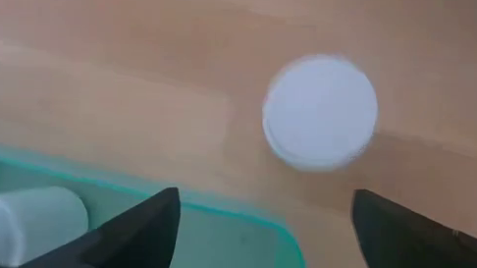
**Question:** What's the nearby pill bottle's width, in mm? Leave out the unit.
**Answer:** 38

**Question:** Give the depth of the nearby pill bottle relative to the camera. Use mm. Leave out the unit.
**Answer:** 104

